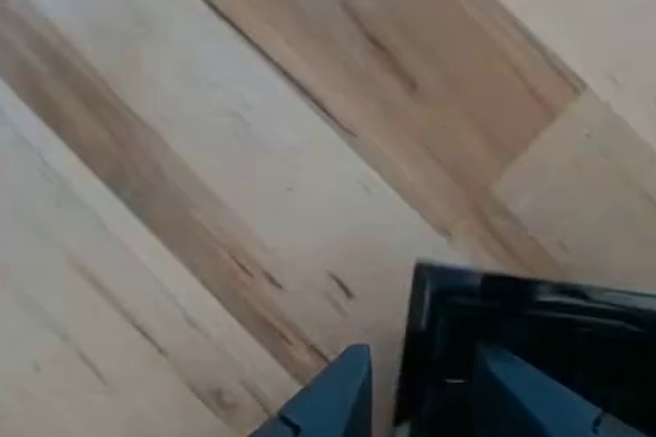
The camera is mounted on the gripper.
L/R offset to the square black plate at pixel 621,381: 4cm to the right.
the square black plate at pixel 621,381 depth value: 11cm.
